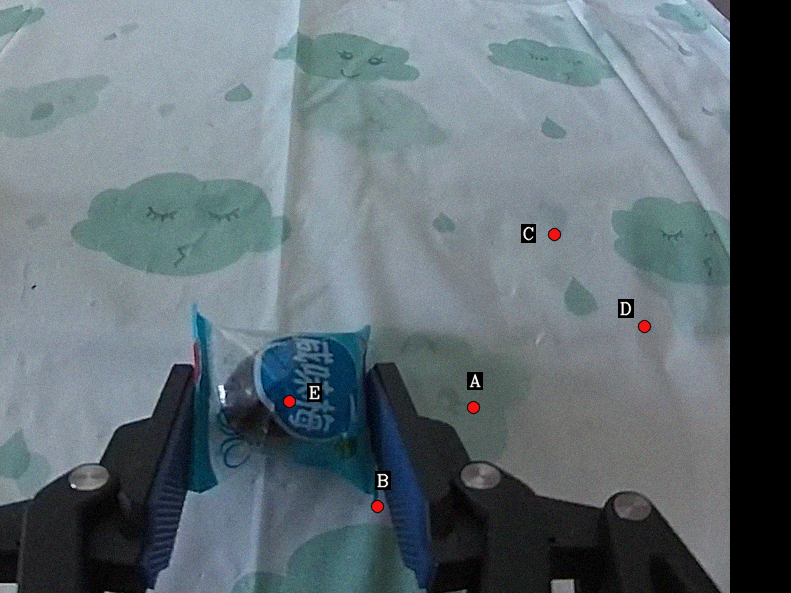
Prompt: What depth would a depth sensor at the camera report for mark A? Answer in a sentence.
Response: In camera coordinates, mark A has a depth of 13.4 cm.

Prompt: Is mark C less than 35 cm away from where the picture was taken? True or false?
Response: True

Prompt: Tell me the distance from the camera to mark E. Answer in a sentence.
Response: The z-distance from the camera to mark E is 10.4 cm.

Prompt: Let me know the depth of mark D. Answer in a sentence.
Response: The photo places mark D at a depth of 15.2 cm.

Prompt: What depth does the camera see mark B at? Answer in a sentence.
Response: The distance between the camera and mark B comes out to 11.7 cm.

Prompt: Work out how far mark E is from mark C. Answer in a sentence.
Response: Mark C lies at a distance from mark E of about 11.3 cm.

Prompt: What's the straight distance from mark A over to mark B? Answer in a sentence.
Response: As the crow flies, mark A to mark B is 3.6 cm.

